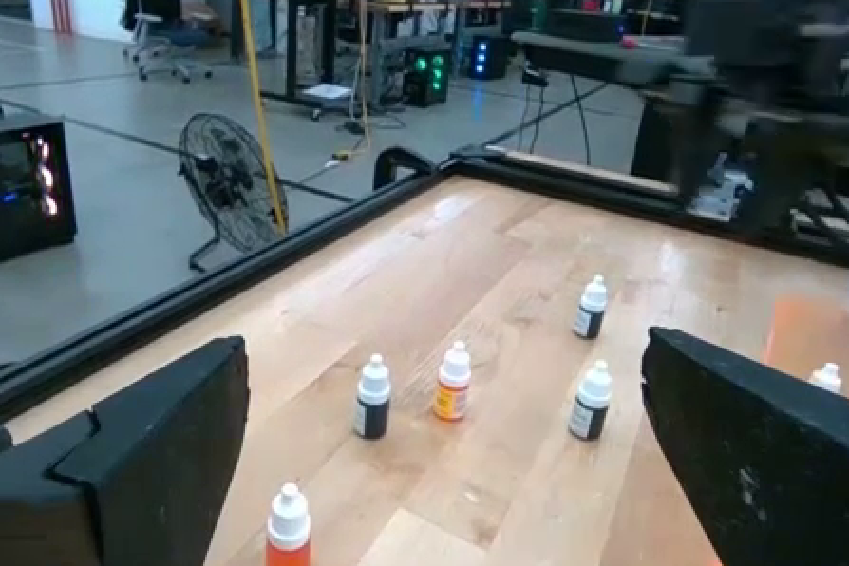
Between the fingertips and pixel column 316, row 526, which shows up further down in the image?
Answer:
In the image, pixel column 316, row 526 appears further down.
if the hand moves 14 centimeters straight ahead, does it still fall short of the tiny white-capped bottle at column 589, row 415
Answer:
yep
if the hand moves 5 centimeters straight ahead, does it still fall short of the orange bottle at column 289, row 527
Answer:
yep
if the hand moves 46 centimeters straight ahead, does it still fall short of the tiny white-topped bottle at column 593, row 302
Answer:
nope
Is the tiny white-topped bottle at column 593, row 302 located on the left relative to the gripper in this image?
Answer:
nope
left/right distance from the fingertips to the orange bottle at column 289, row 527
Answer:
Close to 2 inches to the left.
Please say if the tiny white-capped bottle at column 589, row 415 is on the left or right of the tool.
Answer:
For the tiny white-capped bottle at column 589, row 415, it's right.
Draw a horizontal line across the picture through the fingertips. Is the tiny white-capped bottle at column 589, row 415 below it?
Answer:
Yep.
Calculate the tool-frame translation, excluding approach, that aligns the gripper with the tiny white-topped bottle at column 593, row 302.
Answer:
Move 6 inches to the right and 6 inches down.
